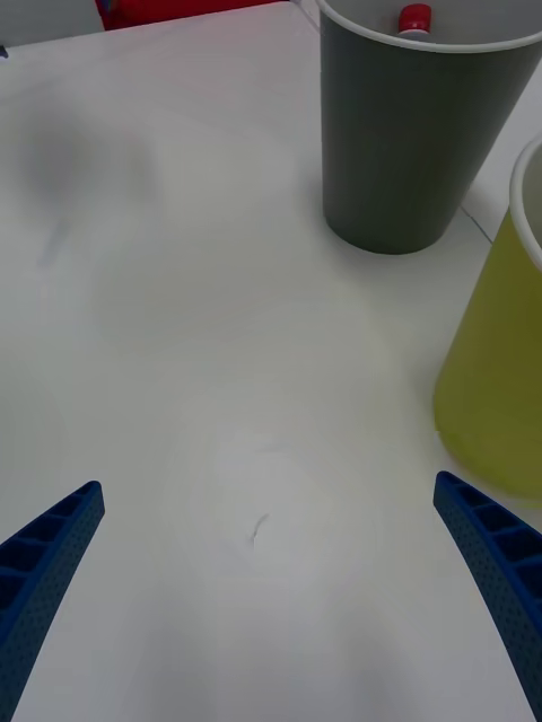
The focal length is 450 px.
From the lens, the surface at (355,188) is about 45.0 centimeters away.
From the lens, the surface at (220,602) is about 33.2 centimeters away.
From the lens, the surface at (481,299) is about 28.9 centimeters away.
From the lens, the surface at (40,97) is about 67.6 centimeters away.
From the lens, the surface at (125,138) is about 62.4 centimeters away.
From the lens, the surface at (107,578) is about 34.0 centimeters away.
The depth of the surface at (307,538) is 35.7 centimeters.
The real-world distance between the surface at (307,538) and the surface at (220,602) is approximately 8.2 centimeters.
